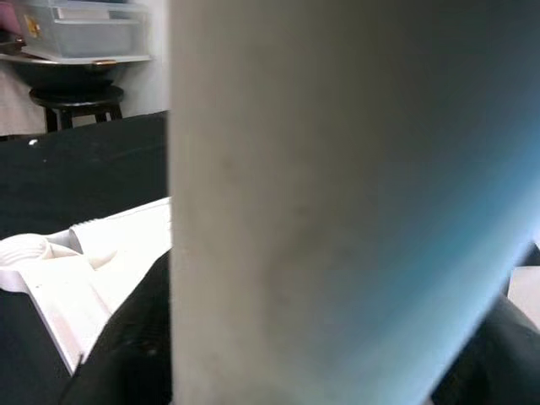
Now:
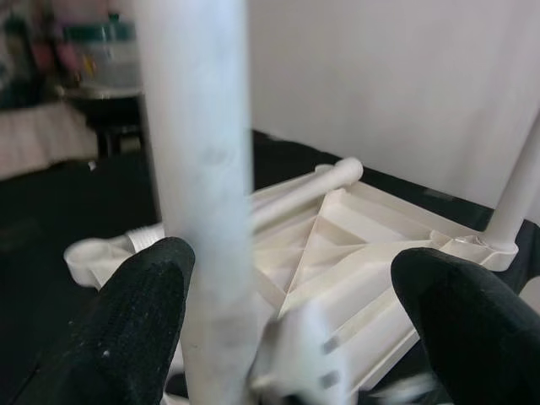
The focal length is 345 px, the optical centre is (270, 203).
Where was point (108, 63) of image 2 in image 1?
[56, 24]
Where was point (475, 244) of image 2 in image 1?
hidden
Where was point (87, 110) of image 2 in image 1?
[30, 79]
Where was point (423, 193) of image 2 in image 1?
hidden
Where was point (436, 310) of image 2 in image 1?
on the gripper
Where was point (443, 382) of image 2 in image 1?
on the gripper
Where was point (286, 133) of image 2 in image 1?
hidden
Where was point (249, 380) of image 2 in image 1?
out of view
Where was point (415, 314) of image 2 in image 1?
on the gripper
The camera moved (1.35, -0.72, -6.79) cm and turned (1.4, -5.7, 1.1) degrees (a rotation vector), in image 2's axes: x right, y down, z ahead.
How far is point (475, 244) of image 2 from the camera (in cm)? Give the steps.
Match in image 1: hidden, so can't triangulate
Depth by eye ~ 49.6 cm
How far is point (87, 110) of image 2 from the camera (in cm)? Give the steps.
Match in image 1: (30, 79)
Lens distortion: small
Corrected for the turn = (30, 79) rotated by (-1.4, 5.7, -1.1) degrees = (77, 100)
Disparity in x = 77 - 87 = -10 px
Pixels from centre = 77 - 270 = -193 px
Depth = (focal length * move right - pixels from centre * move ahead) / disparity = (345 * 1.35 - (-193) * (-6.79)) / (-10) = (465.75 - 1310.47) / (-10) = -844.72 / (-10) = 84.5 cm
